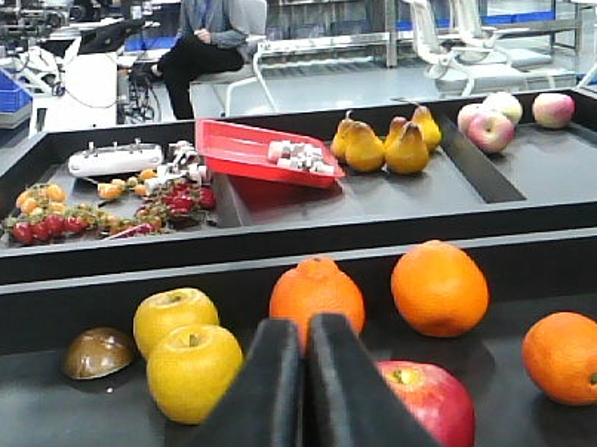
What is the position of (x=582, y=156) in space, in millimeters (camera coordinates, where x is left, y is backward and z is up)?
(-507, -1316, 120)

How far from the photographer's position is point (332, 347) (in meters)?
0.106

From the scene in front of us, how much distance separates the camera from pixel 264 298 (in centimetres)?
77.7

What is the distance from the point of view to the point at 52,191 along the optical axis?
1.213m

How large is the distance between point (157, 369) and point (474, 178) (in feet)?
2.442

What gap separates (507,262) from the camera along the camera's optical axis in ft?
2.634

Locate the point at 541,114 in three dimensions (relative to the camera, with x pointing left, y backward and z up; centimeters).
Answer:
(-49.5, -149.8, 22.2)

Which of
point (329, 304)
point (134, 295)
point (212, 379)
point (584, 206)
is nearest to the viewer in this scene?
point (212, 379)

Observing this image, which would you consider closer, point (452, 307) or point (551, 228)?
point (452, 307)

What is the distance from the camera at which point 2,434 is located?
2.088 ft

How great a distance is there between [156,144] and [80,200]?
10.38 inches

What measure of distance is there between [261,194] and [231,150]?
0.139 m

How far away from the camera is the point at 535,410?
2.058 feet

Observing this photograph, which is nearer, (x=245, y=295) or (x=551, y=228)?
(x=245, y=295)

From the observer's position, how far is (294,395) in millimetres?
97

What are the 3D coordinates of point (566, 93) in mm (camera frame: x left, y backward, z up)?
(-564, -1547, 274)

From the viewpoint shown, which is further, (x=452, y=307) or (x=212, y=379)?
(x=452, y=307)

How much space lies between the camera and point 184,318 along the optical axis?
0.687 meters

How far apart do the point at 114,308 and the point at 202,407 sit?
0.201m

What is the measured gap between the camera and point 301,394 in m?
0.110

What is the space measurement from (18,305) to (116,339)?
110 millimetres

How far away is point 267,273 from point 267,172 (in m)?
0.447

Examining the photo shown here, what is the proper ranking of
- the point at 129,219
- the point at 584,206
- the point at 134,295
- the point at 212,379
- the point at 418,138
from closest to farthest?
1. the point at 212,379
2. the point at 134,295
3. the point at 584,206
4. the point at 129,219
5. the point at 418,138
